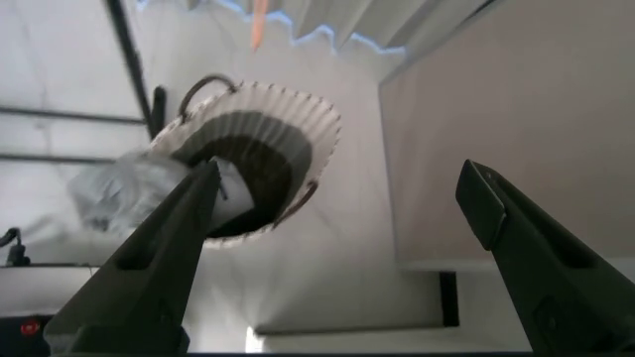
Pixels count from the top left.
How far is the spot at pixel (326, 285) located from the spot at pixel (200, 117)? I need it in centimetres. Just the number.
74.5
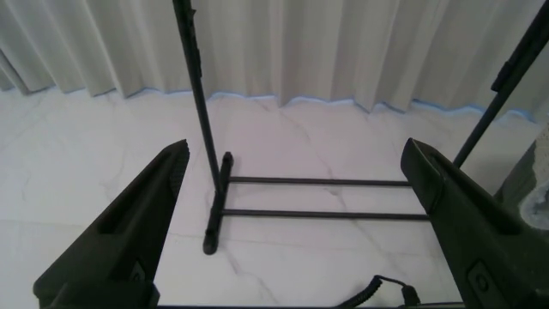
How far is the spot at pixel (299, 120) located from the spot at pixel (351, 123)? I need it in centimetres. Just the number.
23.7
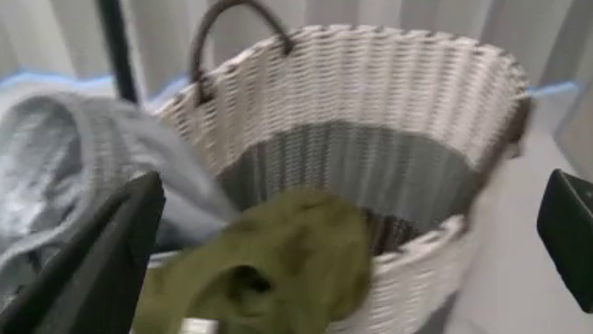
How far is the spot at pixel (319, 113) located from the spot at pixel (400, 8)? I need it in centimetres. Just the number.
57.1
